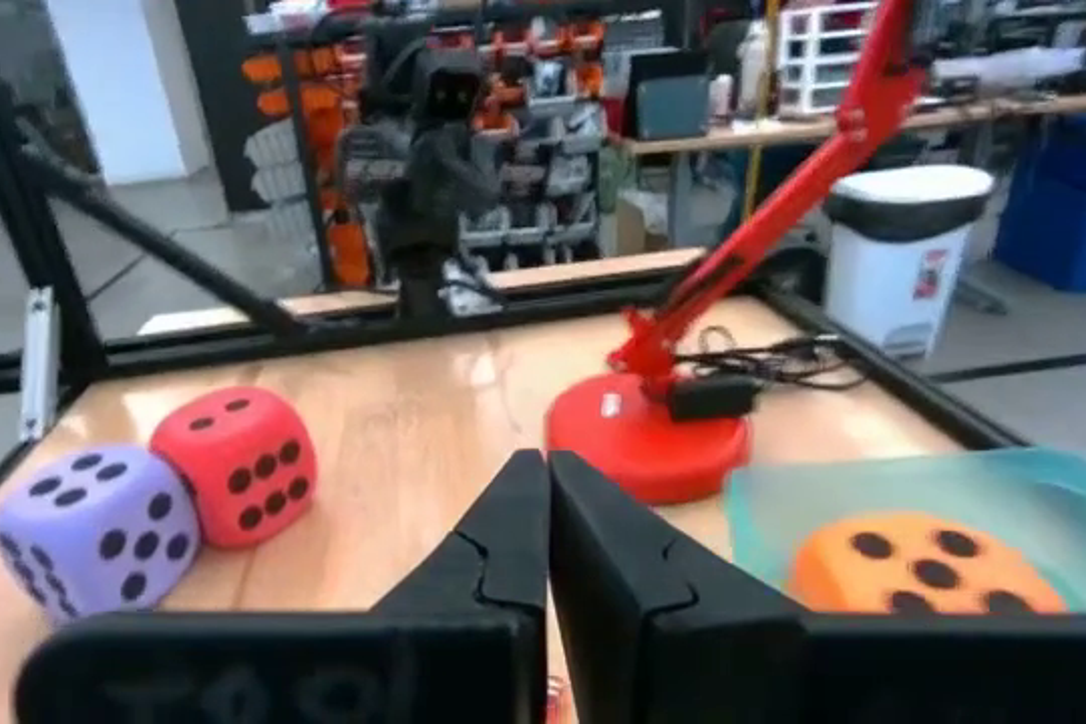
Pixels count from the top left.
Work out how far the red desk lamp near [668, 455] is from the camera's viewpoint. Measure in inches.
It's 17.1 inches away.
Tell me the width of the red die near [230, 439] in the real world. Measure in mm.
Maybe 76 millimeters.
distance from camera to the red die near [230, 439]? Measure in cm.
That's 40.2 centimeters.
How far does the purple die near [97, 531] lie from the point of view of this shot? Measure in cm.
About 34.9 centimeters from the camera.
